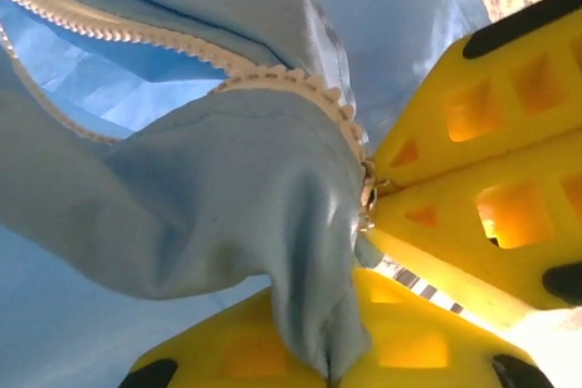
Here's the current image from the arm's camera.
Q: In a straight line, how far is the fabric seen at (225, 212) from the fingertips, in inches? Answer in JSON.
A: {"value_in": 1.4}
